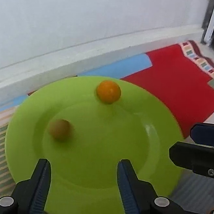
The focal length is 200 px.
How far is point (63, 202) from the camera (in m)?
0.179
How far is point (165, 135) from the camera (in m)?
0.241
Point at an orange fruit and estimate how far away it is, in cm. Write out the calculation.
Position in the image: (109, 91)
Edge pixels: (99, 83), (117, 101)
Span in the image = sqrt((117 - 99)^2 + (101 - 83)^2) = 25 px
Actual span: about 3.5 cm
Depth = focal length * actual span / span in the image = 200 * 3.5 / 25 = 28.0 cm
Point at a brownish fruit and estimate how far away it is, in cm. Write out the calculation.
Position in the image: (59, 129)
Edge pixels: (48, 129), (71, 131)
Span in the image = sqrt((71 - 48)^2 + (131 - 129)^2) = 23 px
Actual span: about 2.7 cm
Depth = focal length * actual span / span in the image = 200 * 2.7 / 23 = 23.5 cm
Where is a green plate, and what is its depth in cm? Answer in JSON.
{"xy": [151, 140], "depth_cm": 24.3}
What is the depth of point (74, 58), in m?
0.301
